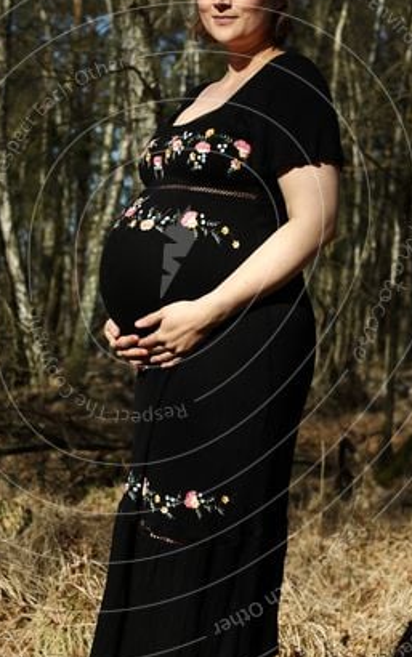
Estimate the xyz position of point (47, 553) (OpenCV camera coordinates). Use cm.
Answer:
(-65, 91, 525)

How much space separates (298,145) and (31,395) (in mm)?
5339

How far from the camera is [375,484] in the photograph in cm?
706

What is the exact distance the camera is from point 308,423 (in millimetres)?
9603

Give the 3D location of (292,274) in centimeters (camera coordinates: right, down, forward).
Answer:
(21, -13, 309)

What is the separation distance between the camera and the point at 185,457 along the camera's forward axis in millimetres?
3220

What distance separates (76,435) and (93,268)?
735cm

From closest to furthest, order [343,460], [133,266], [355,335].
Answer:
[133,266], [343,460], [355,335]

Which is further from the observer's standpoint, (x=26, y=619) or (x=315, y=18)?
(x=315, y=18)

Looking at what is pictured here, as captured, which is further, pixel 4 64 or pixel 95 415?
pixel 4 64

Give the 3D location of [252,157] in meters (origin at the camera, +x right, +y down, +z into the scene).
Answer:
(0.11, -0.42, 3.14)

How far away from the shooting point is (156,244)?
323cm

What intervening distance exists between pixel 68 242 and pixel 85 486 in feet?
31.6

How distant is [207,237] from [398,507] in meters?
3.86

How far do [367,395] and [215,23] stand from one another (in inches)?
306

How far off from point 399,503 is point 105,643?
12.0 feet

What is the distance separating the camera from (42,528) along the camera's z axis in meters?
5.61

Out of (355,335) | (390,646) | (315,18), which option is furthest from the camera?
(315,18)

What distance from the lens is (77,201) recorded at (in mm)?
14992

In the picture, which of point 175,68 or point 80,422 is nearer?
point 80,422

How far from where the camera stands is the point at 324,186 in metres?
3.13

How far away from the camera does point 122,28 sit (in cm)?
748

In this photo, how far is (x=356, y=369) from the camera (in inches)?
415
